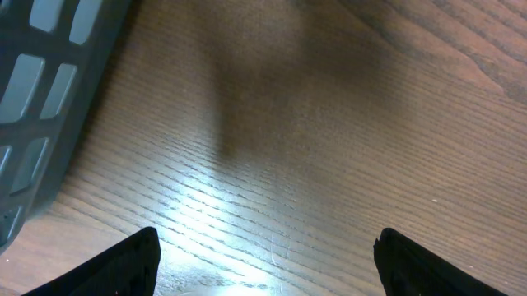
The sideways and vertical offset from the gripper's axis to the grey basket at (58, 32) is 3.4 inches left and 2.6 inches up.
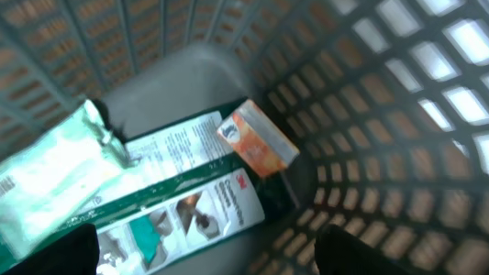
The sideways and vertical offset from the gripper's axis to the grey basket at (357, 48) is 4.5 inches right and 1.3 inches up.
